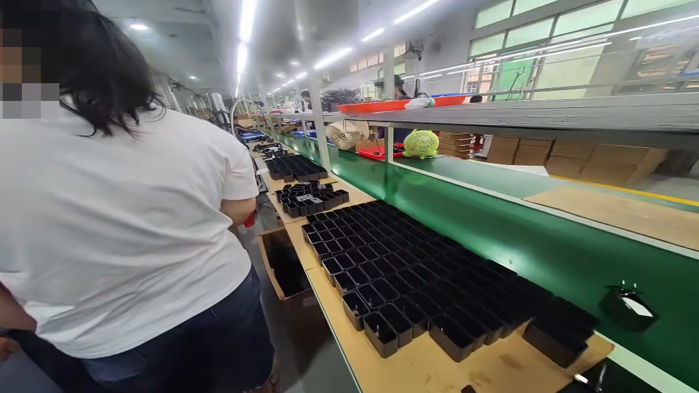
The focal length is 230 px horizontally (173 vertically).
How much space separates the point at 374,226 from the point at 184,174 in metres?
0.508

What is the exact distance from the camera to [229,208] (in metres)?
0.514

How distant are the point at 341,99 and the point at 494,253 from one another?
3.988 feet

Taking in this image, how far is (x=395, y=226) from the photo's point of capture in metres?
0.680

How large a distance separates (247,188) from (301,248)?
0.918 feet

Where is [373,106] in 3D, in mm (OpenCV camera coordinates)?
(82, -422, 781)

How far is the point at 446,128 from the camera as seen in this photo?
798 millimetres

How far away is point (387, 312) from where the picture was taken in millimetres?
463

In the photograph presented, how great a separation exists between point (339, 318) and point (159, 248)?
36.4 cm

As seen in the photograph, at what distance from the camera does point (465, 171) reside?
1.697 meters

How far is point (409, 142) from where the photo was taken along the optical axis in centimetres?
151.2

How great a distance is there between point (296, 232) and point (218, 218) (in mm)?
311

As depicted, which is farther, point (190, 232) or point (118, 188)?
point (190, 232)

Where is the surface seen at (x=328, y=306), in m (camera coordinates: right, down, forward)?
(-0.045, 0.295, 0.490)

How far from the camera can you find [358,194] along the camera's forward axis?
0.983 meters

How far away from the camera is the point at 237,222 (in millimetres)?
560

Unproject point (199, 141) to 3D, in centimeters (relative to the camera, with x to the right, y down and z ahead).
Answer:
(-25.2, -12.2, 34.9)

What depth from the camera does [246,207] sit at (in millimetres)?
542

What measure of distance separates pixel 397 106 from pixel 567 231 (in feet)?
2.323
